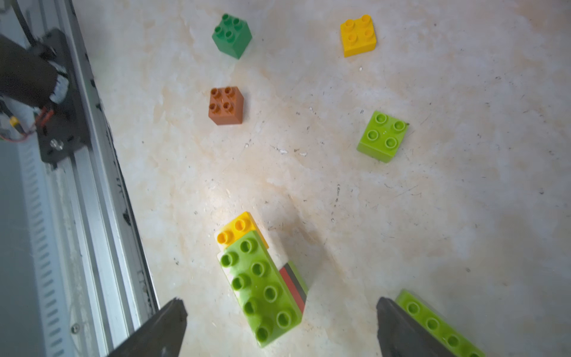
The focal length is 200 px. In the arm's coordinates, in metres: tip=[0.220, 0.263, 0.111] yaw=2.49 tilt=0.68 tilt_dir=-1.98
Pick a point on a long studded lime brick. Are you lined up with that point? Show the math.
Long studded lime brick: pixel (266, 301)
Where the gripper would land if it went straight down: (303, 268)
Error right in the picture: about -0.017 m
Error up in the picture: about -0.011 m
Picture right, in the arm's axes = (cos(yaw), sin(yaw)) = (cos(2.49), sin(2.49)) = (-0.795, 0.606)
Picture up, in the arm's axes = (-sin(yaw), cos(yaw)) = (-0.606, -0.795)
Move = error right * picture right + error up * picture up = -0.017 * (-0.795, 0.606) + (-0.011) * (-0.606, -0.795) = (0.020, -0.002) m
Goal = tip + move = (0.220, 0.263) + (0.020, -0.002) = (0.240, 0.261) m
Length of the move = sqrt(0.020^2 + (-0.002)^2) = 0.02010 m
Lined up (within 0.02 m)? 0.02010 >= 0.02, so no
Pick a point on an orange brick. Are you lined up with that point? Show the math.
Orange brick: pixel (227, 99)
Where the gripper would land if it went straight down: (303, 268)
Error right in the picture: about -0.079 m
Error up in the picture: about 0.163 m
Picture right, in the arm's axes = (cos(yaw), sin(yaw)) = (cos(2.49), sin(2.49)) = (-0.795, 0.606)
Picture up, in the arm's axes = (-sin(yaw), cos(yaw)) = (-0.606, -0.795)
Move = error right * picture right + error up * picture up = -0.079 * (-0.795, 0.606) + 0.163 * (-0.606, -0.795) = (-0.036, -0.177) m
Goal = tip + move = (0.220, 0.263) + (-0.036, -0.177) = (0.184, 0.086) m
Length of the move = sqrt((-0.036)^2 + (-0.177)^2) = 0.181 m
Lined up (within 0.02 m)? 0.181 >= 0.02, so no
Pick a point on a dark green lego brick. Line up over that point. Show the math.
Dark green lego brick: pixel (233, 35)
Where the gripper would land if it went straight down: (303, 268)
Error right in the picture: about -0.073 m
Error up in the picture: about 0.235 m
Picture right, in the arm's axes = (cos(yaw), sin(yaw)) = (cos(2.49), sin(2.49)) = (-0.795, 0.606)
Picture up, in the arm's axes = (-sin(yaw), cos(yaw)) = (-0.606, -0.795)
Move = error right * picture right + error up * picture up = -0.073 * (-0.795, 0.606) + 0.235 * (-0.606, -0.795) = (-0.084, -0.231) m
Goal = tip + move = (0.220, 0.263) + (-0.084, -0.231) = (0.136, 0.032) m
Length of the move = sqrt((-0.084)^2 + (-0.231)^2) = 0.246 m
Lined up before moving (within 0.02 m)? 0.246 >= 0.02, so no
